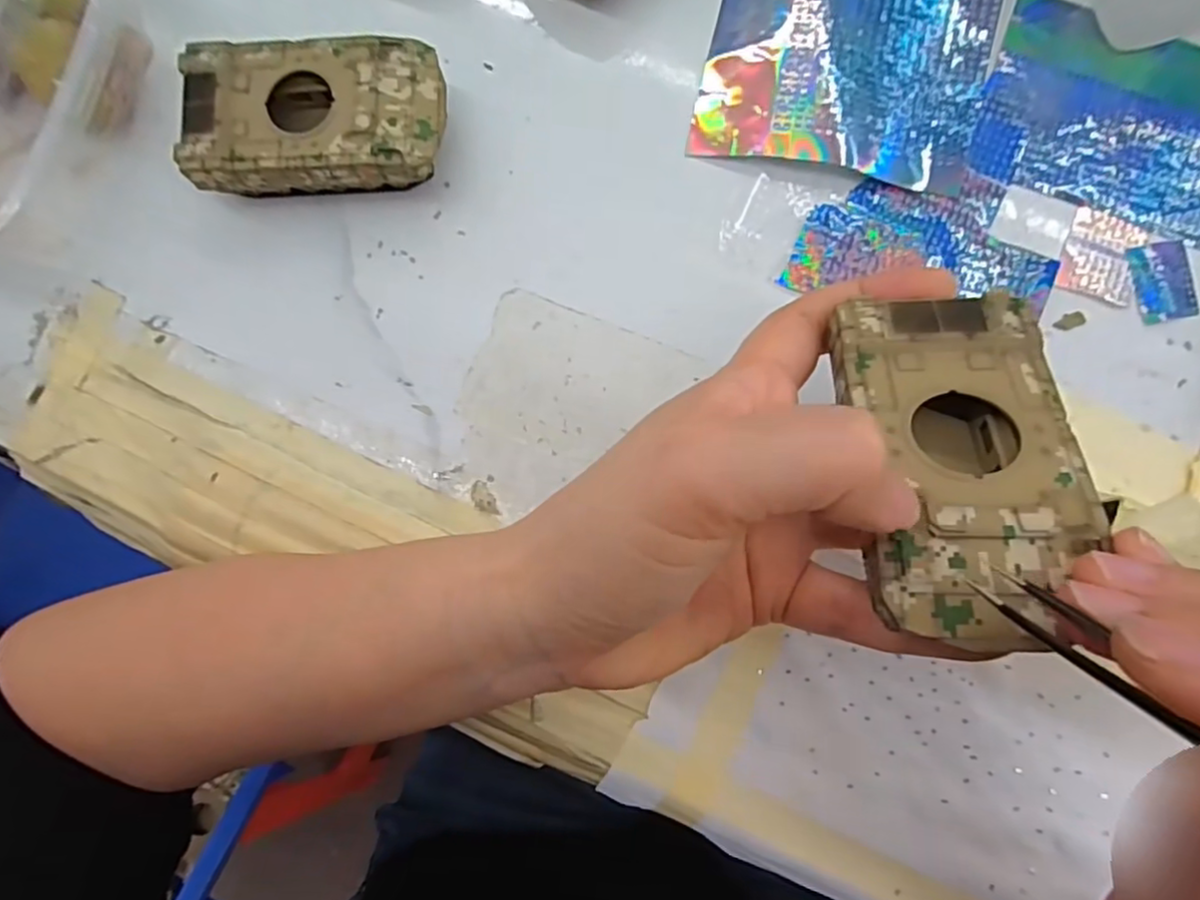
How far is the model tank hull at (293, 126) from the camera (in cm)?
24.2
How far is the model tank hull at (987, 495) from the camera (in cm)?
15.5
